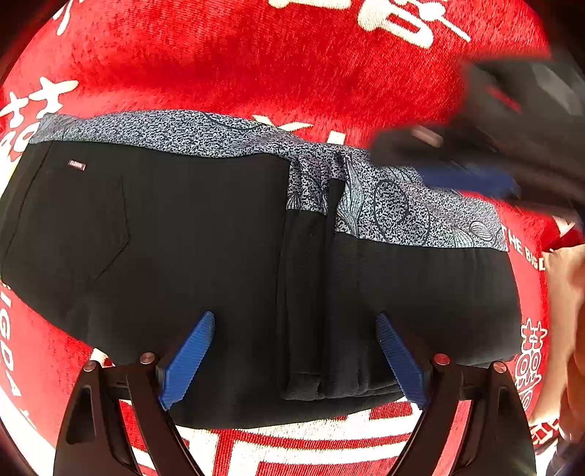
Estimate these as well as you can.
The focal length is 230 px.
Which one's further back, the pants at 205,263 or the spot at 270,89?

spot at 270,89

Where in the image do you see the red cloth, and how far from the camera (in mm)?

256,66, 161 millimetres

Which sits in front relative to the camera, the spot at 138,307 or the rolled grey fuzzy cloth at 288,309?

No rolled grey fuzzy cloth in view.

